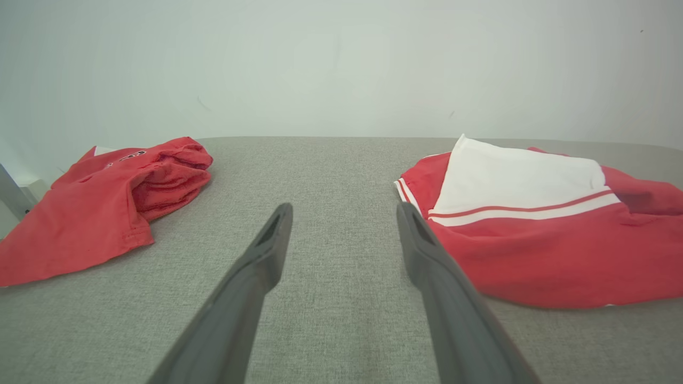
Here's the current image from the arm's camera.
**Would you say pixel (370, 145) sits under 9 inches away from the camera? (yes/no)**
no

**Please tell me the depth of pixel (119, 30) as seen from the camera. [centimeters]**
It's about 52.0 centimeters away.

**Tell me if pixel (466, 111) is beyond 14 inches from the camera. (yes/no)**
yes

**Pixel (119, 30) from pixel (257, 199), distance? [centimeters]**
Close to 58.3 centimeters.

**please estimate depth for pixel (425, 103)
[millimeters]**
599 millimeters from the camera.

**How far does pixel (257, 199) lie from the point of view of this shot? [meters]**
Around 0.290 meters.

